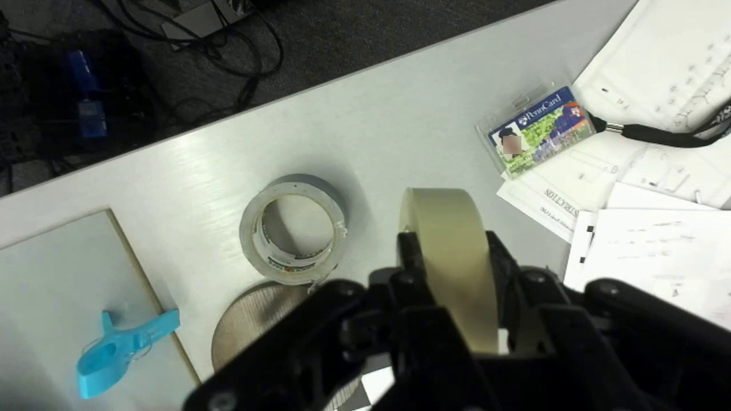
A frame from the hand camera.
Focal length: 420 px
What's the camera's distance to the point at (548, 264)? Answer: Around 46.3cm
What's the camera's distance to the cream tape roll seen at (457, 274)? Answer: Around 15.2cm
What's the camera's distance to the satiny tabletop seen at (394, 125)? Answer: Around 42.2cm
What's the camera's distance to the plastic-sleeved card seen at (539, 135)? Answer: Around 41.4cm
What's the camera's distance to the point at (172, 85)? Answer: Around 116.4cm
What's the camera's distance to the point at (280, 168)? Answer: Around 43.3cm
